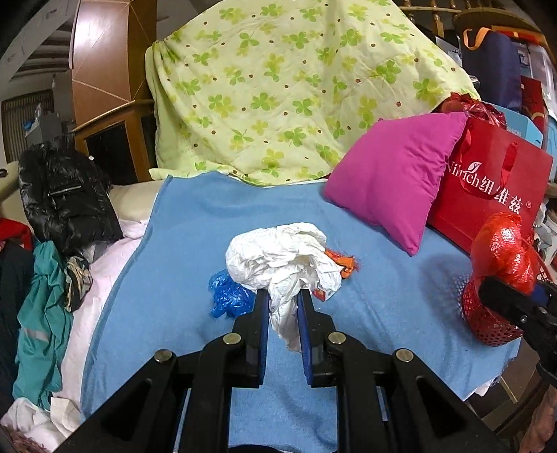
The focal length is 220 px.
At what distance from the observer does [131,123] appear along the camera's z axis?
0.754 meters

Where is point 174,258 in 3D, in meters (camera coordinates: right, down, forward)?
(-0.250, 0.074, 0.490)

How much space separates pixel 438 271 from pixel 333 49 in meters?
0.982

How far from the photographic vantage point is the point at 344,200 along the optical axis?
0.603 m

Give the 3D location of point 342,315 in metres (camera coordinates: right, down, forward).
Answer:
(0.104, 0.142, 0.327)

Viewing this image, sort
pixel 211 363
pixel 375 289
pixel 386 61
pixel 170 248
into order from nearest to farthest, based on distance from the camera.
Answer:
1. pixel 211 363
2. pixel 375 289
3. pixel 170 248
4. pixel 386 61

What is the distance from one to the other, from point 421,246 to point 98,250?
91.6 cm

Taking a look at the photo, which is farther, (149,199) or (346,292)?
(149,199)

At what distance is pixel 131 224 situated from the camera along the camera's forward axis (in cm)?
64.8

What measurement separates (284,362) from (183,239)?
41.5 cm

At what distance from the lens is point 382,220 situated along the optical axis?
0.488 meters

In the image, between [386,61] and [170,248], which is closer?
[170,248]

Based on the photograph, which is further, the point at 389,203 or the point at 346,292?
the point at 389,203

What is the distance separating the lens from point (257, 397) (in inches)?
8.82

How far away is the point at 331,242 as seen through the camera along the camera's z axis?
0.493 meters

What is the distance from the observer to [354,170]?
57.3 cm

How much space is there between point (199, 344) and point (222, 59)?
44.29 inches

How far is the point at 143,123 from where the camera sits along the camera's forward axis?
824mm

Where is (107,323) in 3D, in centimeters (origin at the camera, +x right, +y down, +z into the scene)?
(-34.5, 18.7, 31.8)

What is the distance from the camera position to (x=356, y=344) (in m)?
0.072

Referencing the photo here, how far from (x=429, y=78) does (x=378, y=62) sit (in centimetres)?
20.6

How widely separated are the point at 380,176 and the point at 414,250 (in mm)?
191

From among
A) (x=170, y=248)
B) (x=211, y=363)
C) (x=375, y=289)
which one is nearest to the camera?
(x=211, y=363)
